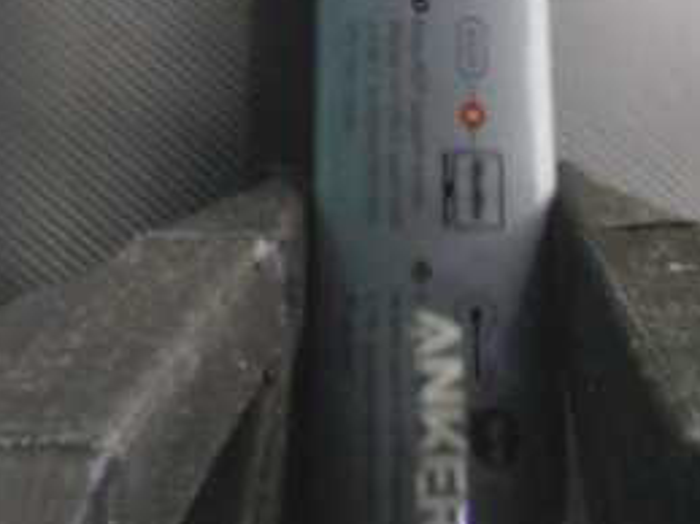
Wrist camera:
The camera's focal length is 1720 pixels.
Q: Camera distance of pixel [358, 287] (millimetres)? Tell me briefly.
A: Estimated at 147 mm.
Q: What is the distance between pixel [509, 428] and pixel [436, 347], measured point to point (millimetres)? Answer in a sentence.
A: That's roughly 9 mm.
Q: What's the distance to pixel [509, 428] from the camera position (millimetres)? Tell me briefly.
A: Close to 144 mm.
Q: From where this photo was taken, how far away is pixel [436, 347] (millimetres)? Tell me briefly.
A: About 144 mm from the camera.
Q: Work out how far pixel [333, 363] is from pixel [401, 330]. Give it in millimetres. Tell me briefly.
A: Around 7 mm, point to point.
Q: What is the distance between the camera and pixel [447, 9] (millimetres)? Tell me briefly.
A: 150 mm.
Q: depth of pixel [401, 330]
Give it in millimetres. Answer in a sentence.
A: The camera is 145 mm from pixel [401, 330].
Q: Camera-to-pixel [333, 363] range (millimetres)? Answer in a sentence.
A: I'd estimate 147 mm.
